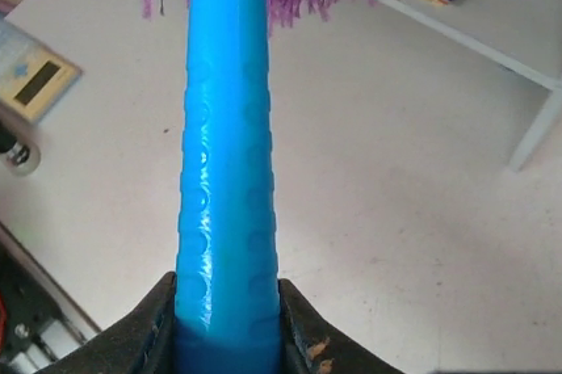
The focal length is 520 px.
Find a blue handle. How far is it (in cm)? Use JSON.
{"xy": [227, 345], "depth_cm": 10.0}
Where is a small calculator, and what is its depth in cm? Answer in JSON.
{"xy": [3, 61], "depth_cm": 59.8}
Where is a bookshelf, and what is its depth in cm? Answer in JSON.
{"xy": [548, 5], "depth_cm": 35.5}
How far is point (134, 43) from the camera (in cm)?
58.7
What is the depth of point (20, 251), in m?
0.518
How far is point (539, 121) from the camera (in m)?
0.376
